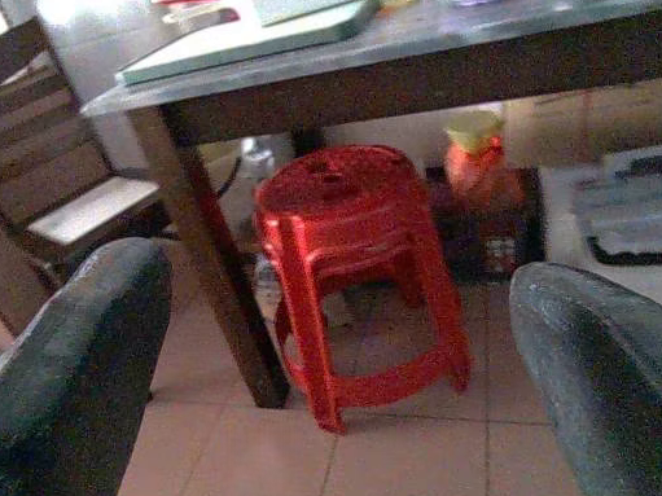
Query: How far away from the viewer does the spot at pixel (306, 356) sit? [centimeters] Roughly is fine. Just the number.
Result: 91
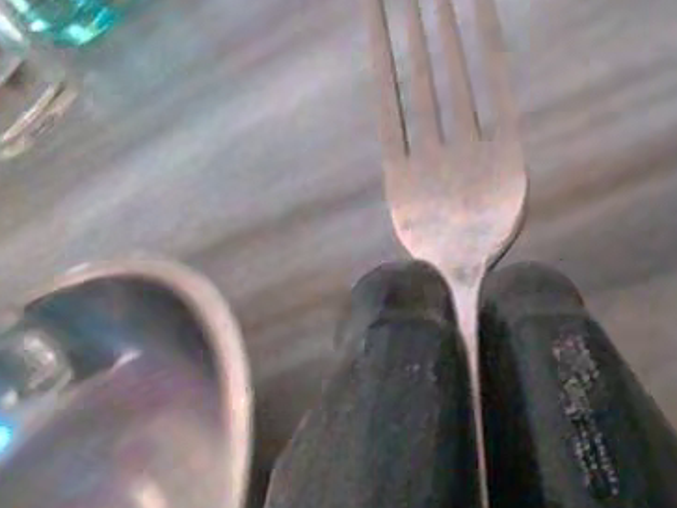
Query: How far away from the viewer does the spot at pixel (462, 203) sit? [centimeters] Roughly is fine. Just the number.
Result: 12
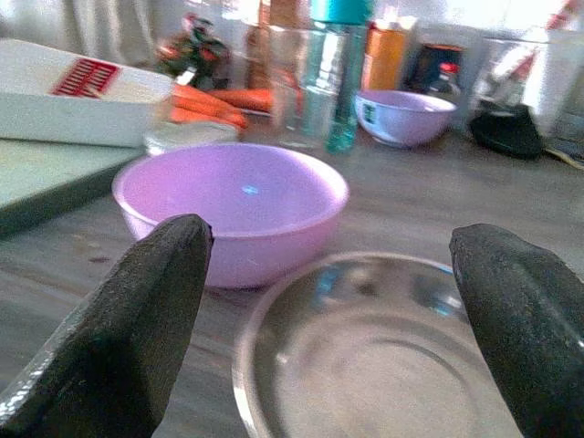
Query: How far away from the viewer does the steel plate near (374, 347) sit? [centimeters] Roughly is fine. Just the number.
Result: 17
